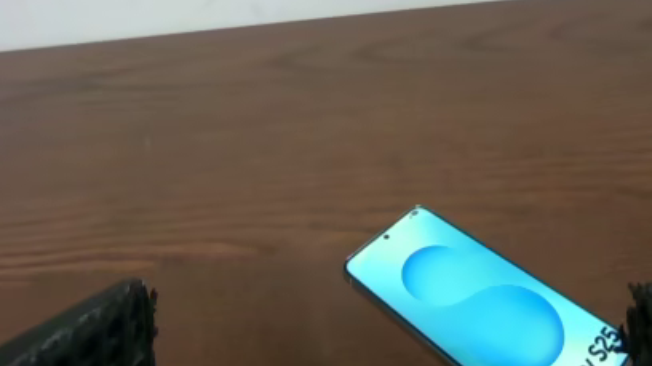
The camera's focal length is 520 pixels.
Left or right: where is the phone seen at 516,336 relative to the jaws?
Right
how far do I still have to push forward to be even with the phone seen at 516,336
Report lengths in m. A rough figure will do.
0.11 meters
